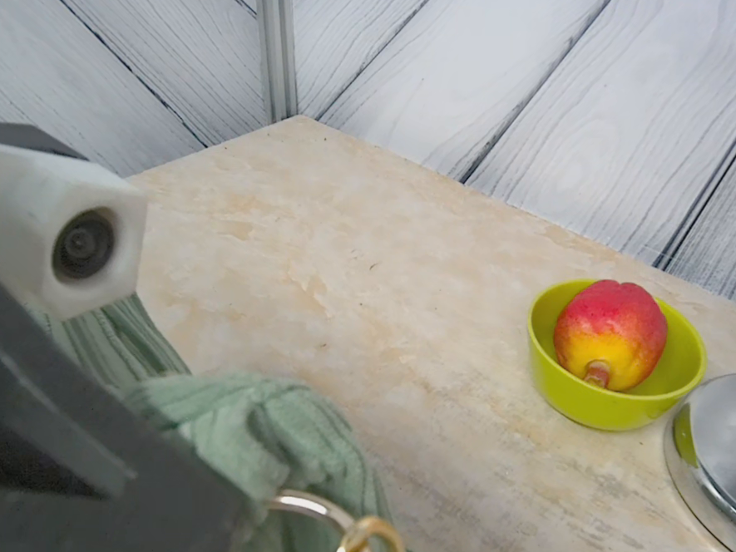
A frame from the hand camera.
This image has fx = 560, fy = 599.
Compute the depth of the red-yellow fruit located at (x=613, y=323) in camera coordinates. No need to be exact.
33 centimeters
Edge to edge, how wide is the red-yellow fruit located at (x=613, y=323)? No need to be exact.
6 centimeters
